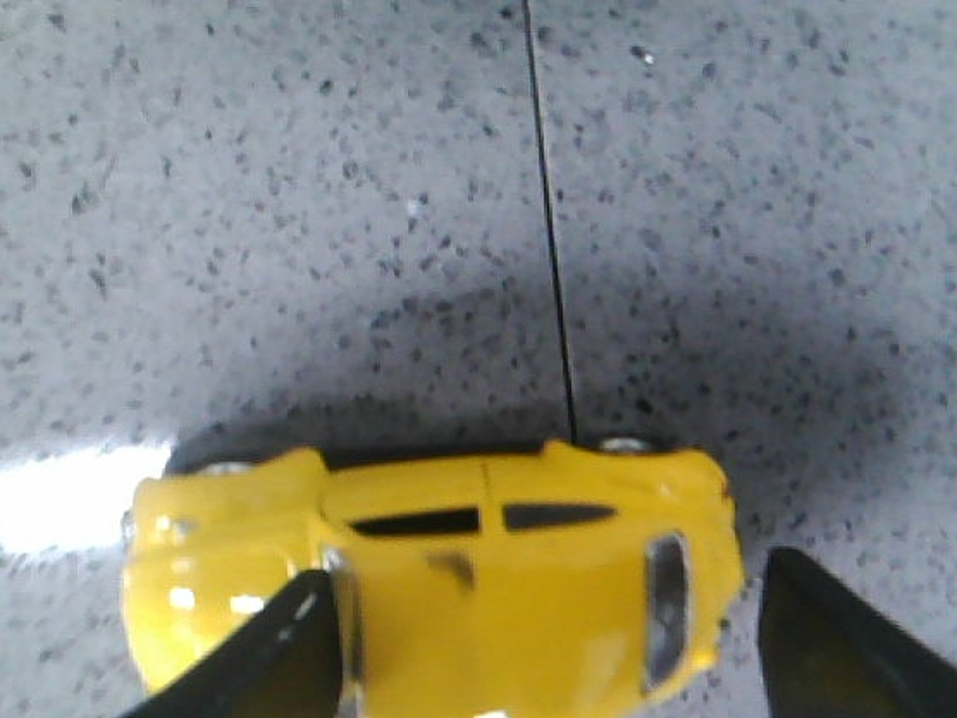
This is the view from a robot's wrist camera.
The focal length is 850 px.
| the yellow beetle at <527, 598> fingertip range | 8 mm |
